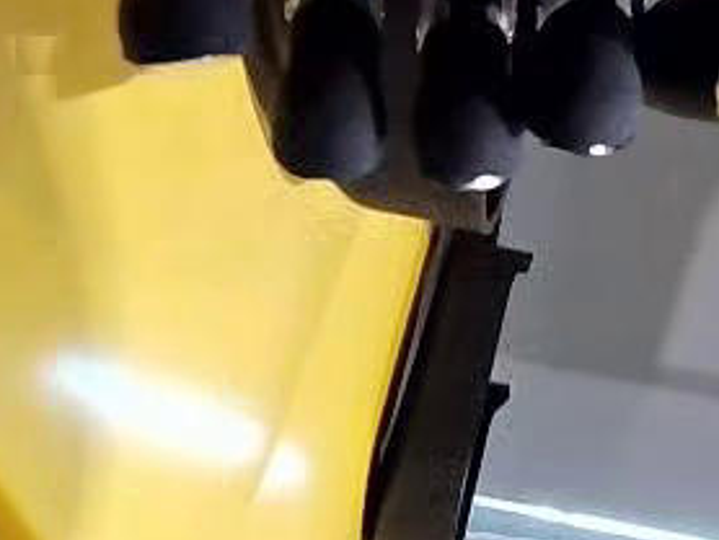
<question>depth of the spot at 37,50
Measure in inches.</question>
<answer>Approximately 4.1in.</answer>
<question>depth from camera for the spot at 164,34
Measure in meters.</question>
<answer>About 0.092m from the camera.</answer>
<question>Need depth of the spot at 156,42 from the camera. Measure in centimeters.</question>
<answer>9.3cm, roughly.</answer>
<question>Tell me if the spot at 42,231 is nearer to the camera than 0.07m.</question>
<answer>no</answer>
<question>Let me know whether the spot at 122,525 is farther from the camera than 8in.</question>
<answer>no</answer>
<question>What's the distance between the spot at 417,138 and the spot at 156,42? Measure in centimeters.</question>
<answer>roughly 3.2cm</answer>
